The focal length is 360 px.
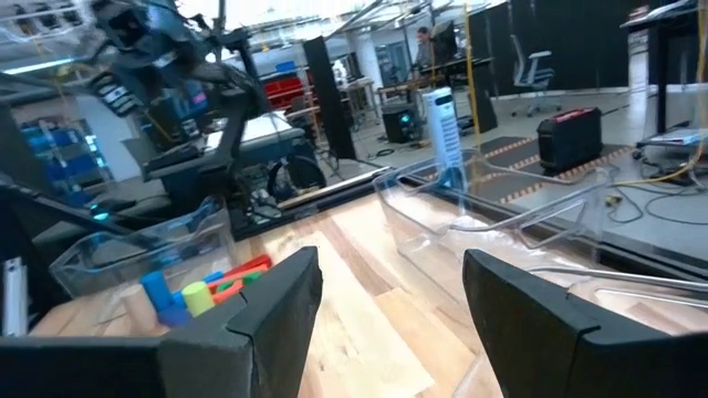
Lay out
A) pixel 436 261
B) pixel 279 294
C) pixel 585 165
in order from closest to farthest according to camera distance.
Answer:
pixel 279 294
pixel 436 261
pixel 585 165

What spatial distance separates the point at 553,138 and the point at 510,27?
7.220ft

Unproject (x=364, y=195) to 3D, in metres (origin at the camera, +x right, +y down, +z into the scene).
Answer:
(0.012, -0.018, 0.813)

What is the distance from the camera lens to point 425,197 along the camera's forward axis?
67.3cm

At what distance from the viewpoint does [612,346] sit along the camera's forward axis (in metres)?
0.05

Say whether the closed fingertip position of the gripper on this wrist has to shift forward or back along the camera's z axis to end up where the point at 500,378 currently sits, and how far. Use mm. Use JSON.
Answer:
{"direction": "back", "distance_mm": 25}

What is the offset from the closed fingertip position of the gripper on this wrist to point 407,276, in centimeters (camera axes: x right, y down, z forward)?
(4.8, 7.2, 32.8)

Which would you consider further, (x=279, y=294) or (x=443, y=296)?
(x=443, y=296)

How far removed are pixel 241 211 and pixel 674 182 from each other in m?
3.25

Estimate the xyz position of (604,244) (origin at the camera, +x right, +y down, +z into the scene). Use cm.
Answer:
(26.1, 4.5, 37.9)

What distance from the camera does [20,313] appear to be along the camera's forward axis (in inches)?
24.30

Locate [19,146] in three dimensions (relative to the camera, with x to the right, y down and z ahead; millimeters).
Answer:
(-1657, -275, 1727)

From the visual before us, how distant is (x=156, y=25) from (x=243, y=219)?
1.281 ft

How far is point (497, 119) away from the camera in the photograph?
15.479ft

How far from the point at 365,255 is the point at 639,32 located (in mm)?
3774

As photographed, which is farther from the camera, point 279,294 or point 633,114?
point 633,114

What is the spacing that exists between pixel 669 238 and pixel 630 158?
148.1cm

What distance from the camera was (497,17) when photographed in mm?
4674

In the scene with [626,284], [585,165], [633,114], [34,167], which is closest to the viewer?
[626,284]

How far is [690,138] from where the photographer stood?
298.2 cm

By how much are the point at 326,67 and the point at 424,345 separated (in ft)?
11.26

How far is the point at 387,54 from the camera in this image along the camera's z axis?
465.9 cm

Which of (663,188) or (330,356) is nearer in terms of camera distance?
(330,356)

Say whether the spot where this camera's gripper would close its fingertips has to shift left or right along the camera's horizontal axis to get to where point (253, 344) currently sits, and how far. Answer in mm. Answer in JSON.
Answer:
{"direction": "left", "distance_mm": 28}

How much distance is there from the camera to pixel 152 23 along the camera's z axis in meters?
0.48

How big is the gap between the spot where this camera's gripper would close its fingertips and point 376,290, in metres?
0.33

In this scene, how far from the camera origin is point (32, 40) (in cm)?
350.9
